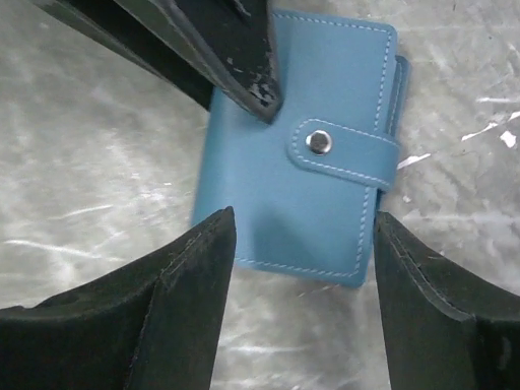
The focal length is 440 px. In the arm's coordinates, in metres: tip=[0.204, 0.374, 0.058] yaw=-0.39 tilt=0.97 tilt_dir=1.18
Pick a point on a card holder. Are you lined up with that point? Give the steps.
Card holder: at (300, 171)
Spot straight below the gripper: (304, 220)
Offset right in the image ~ -0.002 m
Offset up in the image ~ 0.020 m
Image right, in the arm's axes = (cos(yaw), sin(yaw)) = (cos(-0.39), sin(-0.39)) = (0.925, -0.380)
Image up, in the arm's axes = (-sin(yaw), cos(yaw)) = (0.380, 0.925)
Move = offset right * image right + offset up * image up = -0.002 * (0.925, -0.380) + 0.020 * (0.380, 0.925) = (0.006, 0.019) m
New position = tip + move = (0.204, 0.374) + (0.006, 0.019) = (0.210, 0.393) m
Length of the move = sqrt(0.006**2 + 0.019**2) = 0.01992 m
Lined up (within 0.02 m)? 0.01992 < 0.02, so yes
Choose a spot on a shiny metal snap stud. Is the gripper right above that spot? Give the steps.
Shiny metal snap stud: at (318, 140)
Spot straight below the gripper: (304, 220)
Offset right in the image ~ 0.005 m
Offset up in the image ~ 0.031 m
Image right, in the arm's axes = (cos(yaw), sin(yaw)) = (cos(-0.39), sin(-0.39)) = (0.925, -0.380)
Image up, in the arm's axes = (-sin(yaw), cos(yaw)) = (0.380, 0.925)
Move = offset right * image right + offset up * image up = 0.005 * (0.925, -0.380) + 0.031 * (0.380, 0.925) = (0.016, 0.027) m
New position = tip + move = (0.204, 0.374) + (0.016, 0.027) = (0.220, 0.401) m
Length of the move = sqrt(0.016**2 + 0.027**2) = 0.031 m
Lined up (within 0.02 m)? 0.031 >= 0.02, so no
